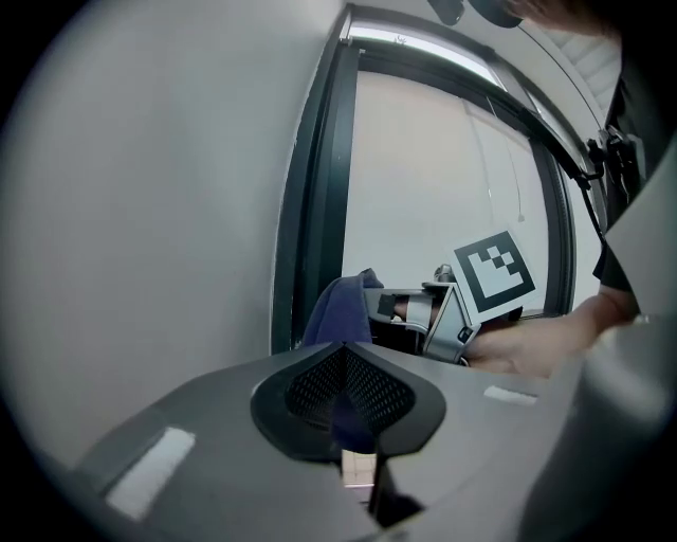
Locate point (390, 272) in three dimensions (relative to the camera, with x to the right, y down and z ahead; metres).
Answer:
(0.104, 0.013, 0.337)

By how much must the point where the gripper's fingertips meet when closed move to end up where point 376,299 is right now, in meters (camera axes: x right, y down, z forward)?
(0.024, -0.023, 0.039)

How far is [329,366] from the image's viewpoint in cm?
8.7

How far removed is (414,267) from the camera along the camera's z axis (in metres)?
0.34

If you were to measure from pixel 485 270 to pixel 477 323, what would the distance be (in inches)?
1.44

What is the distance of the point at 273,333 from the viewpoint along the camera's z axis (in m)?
0.22

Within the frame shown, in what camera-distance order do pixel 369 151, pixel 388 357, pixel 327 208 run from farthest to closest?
1. pixel 369 151
2. pixel 327 208
3. pixel 388 357

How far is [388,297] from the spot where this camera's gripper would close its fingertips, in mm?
52

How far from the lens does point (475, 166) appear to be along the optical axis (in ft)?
1.10

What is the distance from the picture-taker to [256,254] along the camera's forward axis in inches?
7.47

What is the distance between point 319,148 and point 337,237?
158 millimetres

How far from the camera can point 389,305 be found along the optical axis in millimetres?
140

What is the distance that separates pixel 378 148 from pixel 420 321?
1.269ft

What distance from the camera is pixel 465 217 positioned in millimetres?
338

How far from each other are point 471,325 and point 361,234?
27.5 cm

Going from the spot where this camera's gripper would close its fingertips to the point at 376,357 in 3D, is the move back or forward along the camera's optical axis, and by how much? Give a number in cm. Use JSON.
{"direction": "back", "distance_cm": 2.8}

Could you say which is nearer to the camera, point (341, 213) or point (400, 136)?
point (341, 213)

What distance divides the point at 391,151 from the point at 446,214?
0.659 feet

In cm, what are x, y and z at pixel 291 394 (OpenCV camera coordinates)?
(-2.2, 5.6, 5.7)

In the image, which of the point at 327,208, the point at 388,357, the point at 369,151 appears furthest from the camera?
the point at 369,151

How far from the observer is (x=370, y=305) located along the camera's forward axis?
151 millimetres

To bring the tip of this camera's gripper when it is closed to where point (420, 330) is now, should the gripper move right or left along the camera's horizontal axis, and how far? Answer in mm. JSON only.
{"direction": "right", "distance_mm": 57}

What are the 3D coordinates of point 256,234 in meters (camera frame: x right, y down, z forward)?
(-0.109, -0.041, 0.185)

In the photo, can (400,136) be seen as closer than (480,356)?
No

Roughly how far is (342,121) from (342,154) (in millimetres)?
74

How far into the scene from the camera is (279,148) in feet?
0.63
